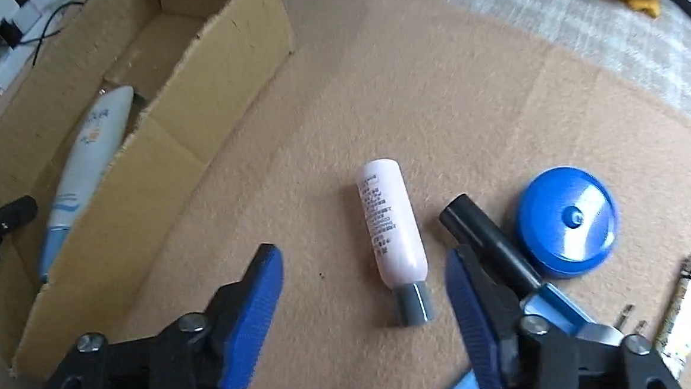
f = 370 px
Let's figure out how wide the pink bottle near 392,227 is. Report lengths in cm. Something like 2.1 cm.
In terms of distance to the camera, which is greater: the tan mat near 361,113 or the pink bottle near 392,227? The tan mat sits farther back.
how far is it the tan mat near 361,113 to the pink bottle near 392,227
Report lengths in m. Roughly 0.072 m in a straight line.
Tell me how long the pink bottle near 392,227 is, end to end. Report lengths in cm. About 7.1 cm.
